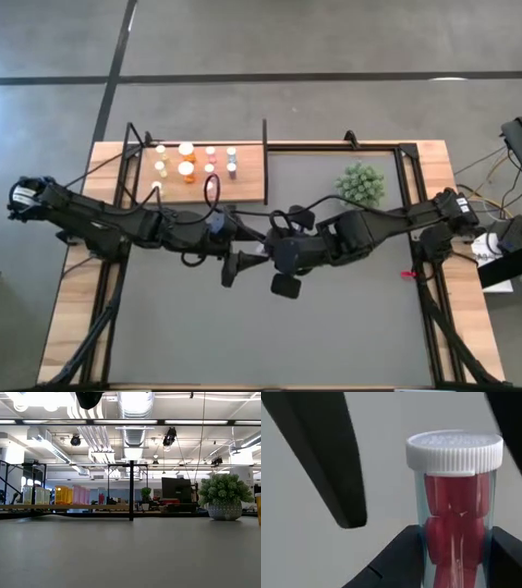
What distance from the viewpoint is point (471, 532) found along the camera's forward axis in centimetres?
8.7

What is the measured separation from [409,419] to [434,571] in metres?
0.33

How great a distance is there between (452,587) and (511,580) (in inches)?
0.81

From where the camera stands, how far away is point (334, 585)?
0.35 meters

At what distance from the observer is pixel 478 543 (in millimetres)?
89

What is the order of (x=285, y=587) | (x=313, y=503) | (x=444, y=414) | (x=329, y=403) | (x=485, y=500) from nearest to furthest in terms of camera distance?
(x=329, y=403) < (x=485, y=500) < (x=285, y=587) < (x=313, y=503) < (x=444, y=414)

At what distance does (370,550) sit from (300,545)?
0.08 metres

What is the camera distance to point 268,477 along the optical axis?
0.39 metres

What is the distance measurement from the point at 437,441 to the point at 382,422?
0.33 meters

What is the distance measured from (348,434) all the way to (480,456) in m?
0.03

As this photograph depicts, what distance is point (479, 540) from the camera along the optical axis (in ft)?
0.29

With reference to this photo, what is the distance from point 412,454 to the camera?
84mm

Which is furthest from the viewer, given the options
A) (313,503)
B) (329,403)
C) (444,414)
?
(444,414)

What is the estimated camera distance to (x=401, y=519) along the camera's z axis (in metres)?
0.37

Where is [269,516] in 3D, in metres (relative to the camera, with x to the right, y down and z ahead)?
(-0.134, 0.030, 0.373)

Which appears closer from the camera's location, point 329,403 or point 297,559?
point 329,403

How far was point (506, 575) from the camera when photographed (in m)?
0.08

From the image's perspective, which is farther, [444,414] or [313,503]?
[444,414]

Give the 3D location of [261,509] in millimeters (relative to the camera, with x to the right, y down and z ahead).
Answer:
(-144, 21, 376)

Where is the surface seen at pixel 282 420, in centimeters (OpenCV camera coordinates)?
(-2.2, -1.4, 6.8)

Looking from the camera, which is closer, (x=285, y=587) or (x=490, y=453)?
(x=490, y=453)

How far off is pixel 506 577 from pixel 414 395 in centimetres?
36.4

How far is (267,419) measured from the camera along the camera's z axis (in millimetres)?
409
